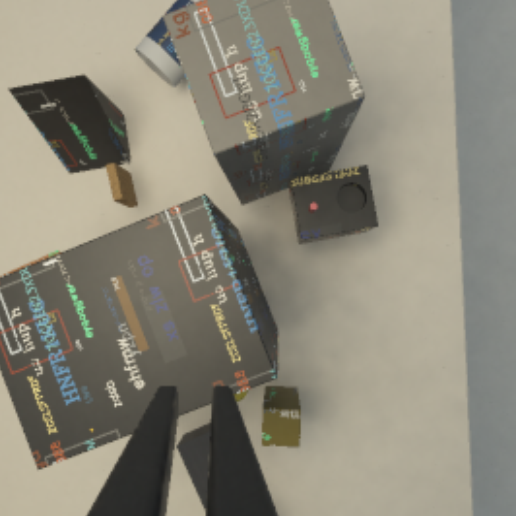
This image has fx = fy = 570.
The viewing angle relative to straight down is 3°.
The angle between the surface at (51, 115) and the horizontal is 67°.
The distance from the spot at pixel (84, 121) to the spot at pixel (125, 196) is 0.075 metres.
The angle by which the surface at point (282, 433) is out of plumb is 90°.
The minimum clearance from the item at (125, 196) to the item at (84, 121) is 0.010 metres.
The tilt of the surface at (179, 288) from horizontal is 0°.
